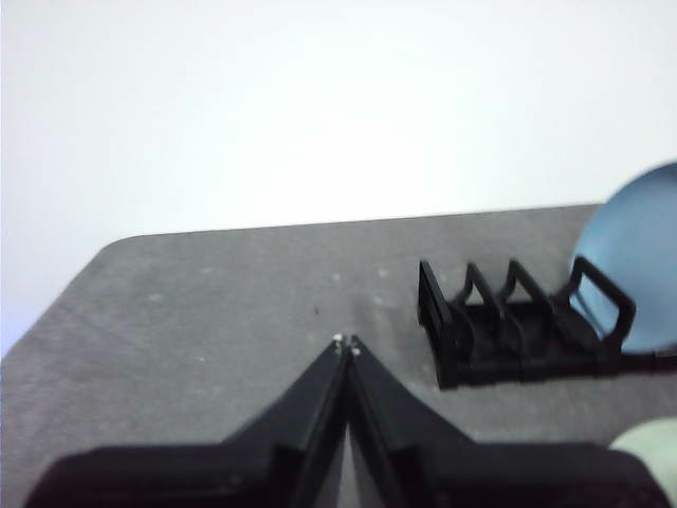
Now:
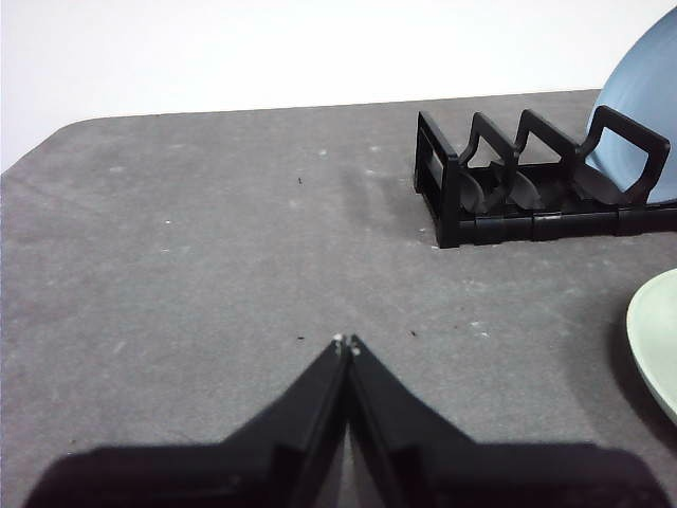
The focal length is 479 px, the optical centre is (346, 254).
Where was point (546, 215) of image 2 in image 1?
[532, 361]
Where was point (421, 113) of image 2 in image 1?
[422, 264]
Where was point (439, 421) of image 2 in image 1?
on the gripper
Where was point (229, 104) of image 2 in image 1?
[253, 222]
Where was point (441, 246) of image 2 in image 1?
[441, 387]
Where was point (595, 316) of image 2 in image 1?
hidden
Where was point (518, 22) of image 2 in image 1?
[511, 150]
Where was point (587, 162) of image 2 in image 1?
[571, 301]
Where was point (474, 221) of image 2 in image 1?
[469, 367]
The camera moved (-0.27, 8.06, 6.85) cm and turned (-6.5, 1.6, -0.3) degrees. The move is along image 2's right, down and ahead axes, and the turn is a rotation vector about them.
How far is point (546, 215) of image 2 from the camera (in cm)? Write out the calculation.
Same point in image 1: (532, 361)
Lens distortion: small
Corrected for the turn = (532, 361) rotated by (6.5, -1.6, 0.3) degrees = (513, 305)
Disparity in y = 305 - 215 = 90 px
Pixels from centre = 305 - 254 = 51 px
Depth = (focal length · move down - pixels from centre · move ahead) / disparity = (479 · 8.06 - 51 · 6.85) / 90 = (3860.74 - 349.35) / 90 = 3511.39 / 90 = 39.0 cm
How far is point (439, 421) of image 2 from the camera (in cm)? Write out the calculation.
Same point in image 1: it moves with the camera, so can't triangulate
Depth by eye ≈ 8.5 cm
